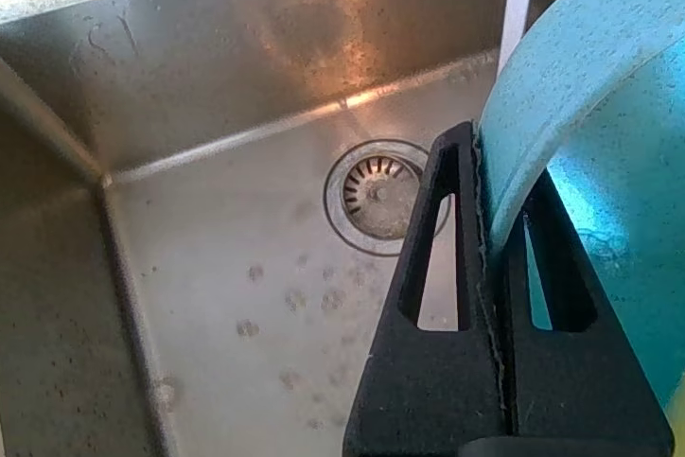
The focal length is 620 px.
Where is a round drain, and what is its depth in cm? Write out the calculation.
Pixel: (373, 183)
Endpoints: (354, 246), (385, 140)
Span in pixels = √((385 - 354)² + (246 - 140)²) = 110 px
Actual span ≈ 10.9 cm
Distance from the camera = focal length · actual span / span in pixels = 620 · 10.9 / 110 = 61.4 cm
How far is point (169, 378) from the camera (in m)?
0.491
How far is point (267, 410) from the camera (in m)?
0.487
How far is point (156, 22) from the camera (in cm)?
43.4
